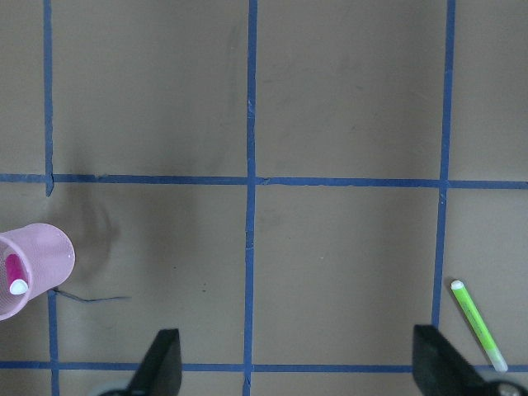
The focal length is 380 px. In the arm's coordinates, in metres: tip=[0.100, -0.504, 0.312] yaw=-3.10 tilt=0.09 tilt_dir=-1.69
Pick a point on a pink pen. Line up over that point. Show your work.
Pink pen: at (17, 280)
Going straight down, the gripper lands at: (273, 238)
Error right in the image ≈ -0.246 m
Error up in the image ≈ -0.021 m
Image right, in the arm's axes = (cos(yaw), sin(yaw)) = (cos(-3.10), sin(-3.10)) = (-0.999, -0.042)
Image up, in the arm's axes = (-sin(yaw), cos(yaw)) = (0.042, -0.999)
Move = error right × image right + error up × image up = -0.246 × (-0.999, -0.042) + (-0.021) × (0.042, -0.999) = (0.245, 0.031) m
Goal = tip + move = (0.100, -0.504) + (0.245, 0.031) = (0.345, -0.473) m
Length of the move = √(0.245² + 0.031²) = 0.247 m
Already lined up (within 0.02 m)? 0.247 ≥ 0.02, so no
